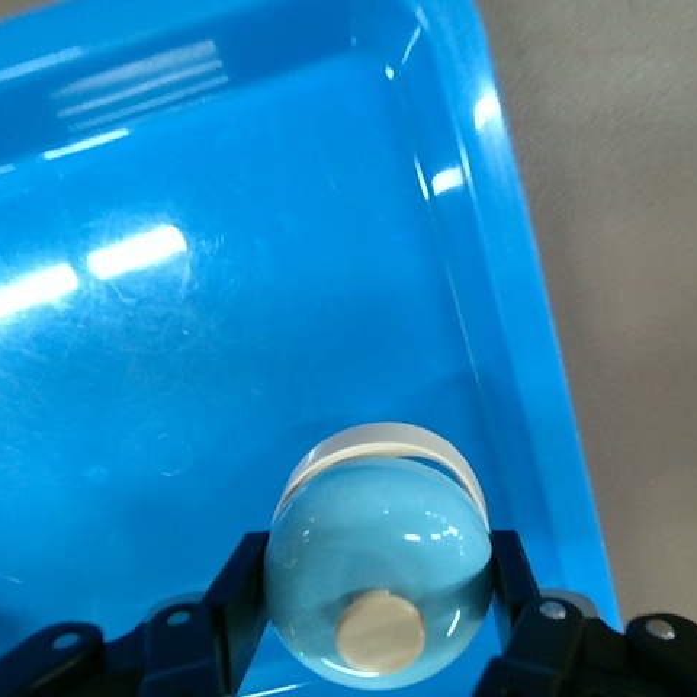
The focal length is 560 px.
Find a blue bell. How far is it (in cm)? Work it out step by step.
Location: (372, 552)
Edge pixels: (265, 556), (491, 556)
Span in pixels = 491 − 265 = 226 px
Real span ≈ 5.4 cm
Depth = focal length × real span ÷ span in pixels = 560 × 5.4 ÷ 226 = 13.4 cm
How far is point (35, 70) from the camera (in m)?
0.147
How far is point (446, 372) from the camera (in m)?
0.194
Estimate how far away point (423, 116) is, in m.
0.168
